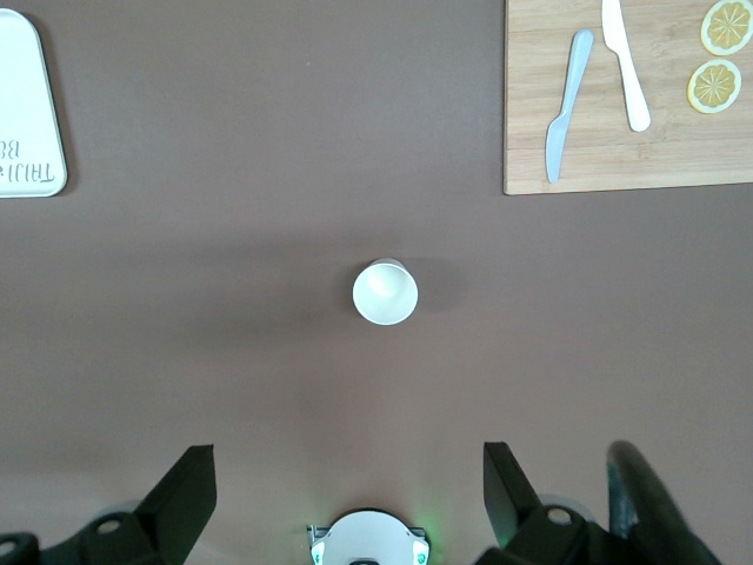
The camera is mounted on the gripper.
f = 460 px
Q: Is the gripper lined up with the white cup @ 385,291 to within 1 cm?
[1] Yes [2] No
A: 2
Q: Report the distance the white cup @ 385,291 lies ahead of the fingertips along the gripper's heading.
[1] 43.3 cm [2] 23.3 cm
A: 1
